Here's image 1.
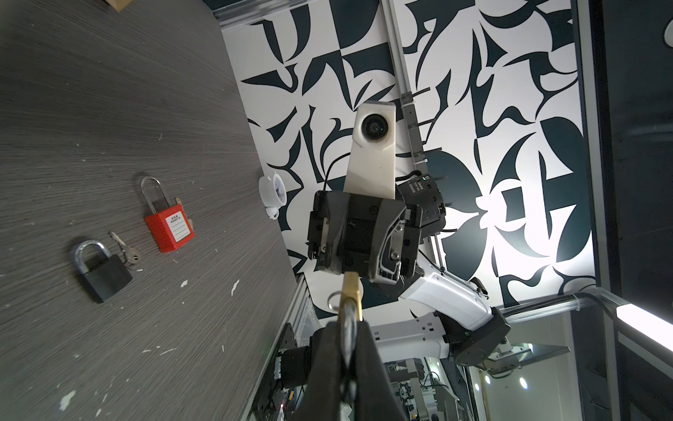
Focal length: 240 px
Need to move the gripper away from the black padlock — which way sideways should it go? right
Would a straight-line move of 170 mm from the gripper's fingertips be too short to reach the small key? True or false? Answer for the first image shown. True
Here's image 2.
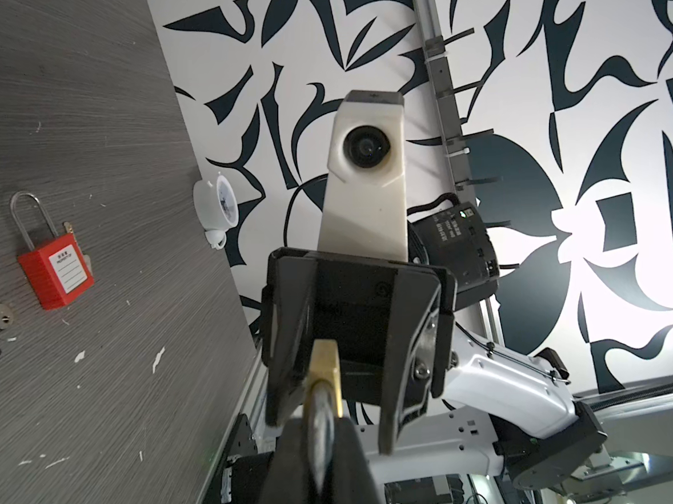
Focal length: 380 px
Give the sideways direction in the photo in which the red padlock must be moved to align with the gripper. right
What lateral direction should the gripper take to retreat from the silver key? right
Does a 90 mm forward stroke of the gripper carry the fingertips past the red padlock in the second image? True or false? False
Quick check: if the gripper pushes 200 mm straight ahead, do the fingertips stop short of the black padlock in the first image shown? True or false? False
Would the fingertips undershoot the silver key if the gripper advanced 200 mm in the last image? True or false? False
